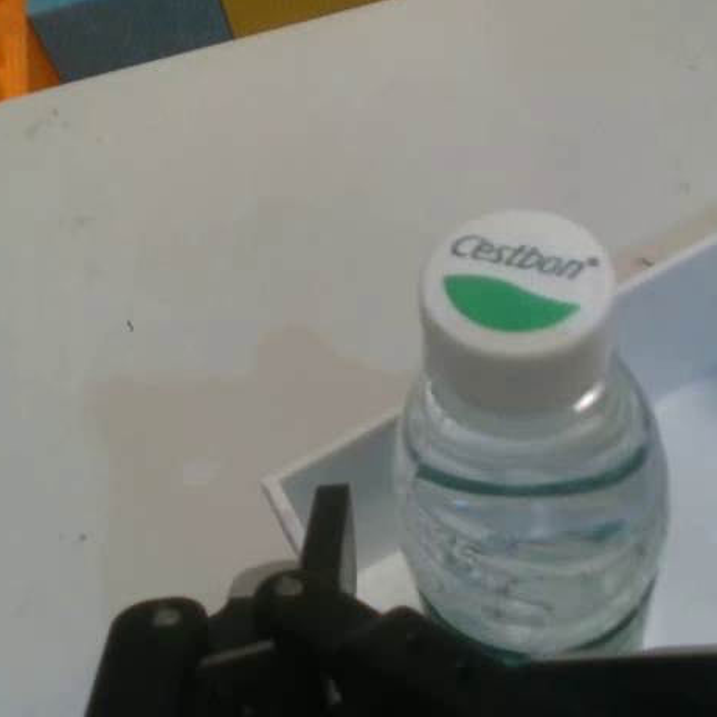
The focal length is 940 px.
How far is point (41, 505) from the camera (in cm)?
35.7
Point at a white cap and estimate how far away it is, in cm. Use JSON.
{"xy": [517, 283], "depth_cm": 14.8}
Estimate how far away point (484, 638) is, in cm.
20.6
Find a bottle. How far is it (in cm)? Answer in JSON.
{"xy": [531, 472], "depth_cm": 16.9}
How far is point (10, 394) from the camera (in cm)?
39.2
